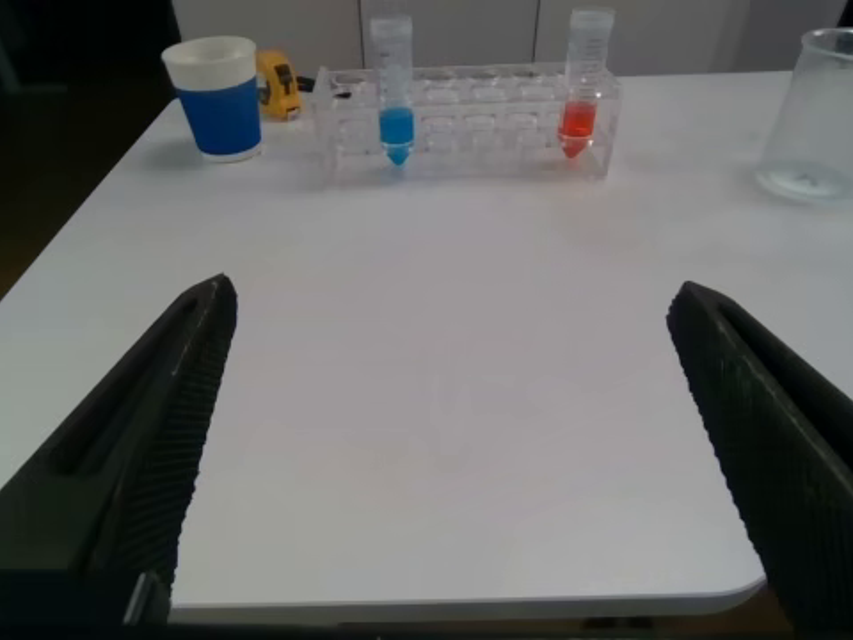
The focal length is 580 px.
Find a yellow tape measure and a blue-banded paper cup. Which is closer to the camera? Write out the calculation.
Yellow tape measure: pixel (279, 104), depth ~ 58.6 cm
Blue-banded paper cup: pixel (208, 63), depth ~ 45.9 cm
Comparison: 45.9 < 58.6
Answer: blue-banded paper cup
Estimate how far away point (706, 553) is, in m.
0.226
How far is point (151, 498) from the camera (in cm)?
7.5
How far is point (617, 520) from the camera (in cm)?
23.8
